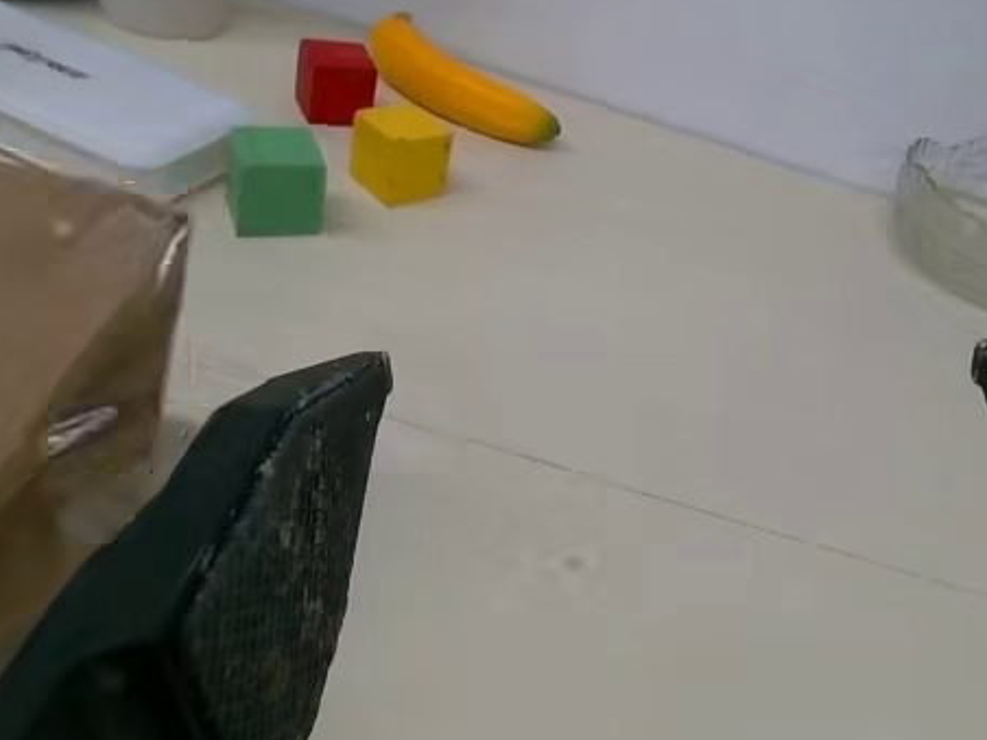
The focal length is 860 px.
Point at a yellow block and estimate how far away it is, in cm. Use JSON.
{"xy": [400, 151], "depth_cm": 47.0}
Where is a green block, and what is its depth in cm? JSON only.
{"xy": [274, 162], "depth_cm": 41.0}
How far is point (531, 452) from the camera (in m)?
0.355
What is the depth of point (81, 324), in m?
0.202
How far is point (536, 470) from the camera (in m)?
0.348
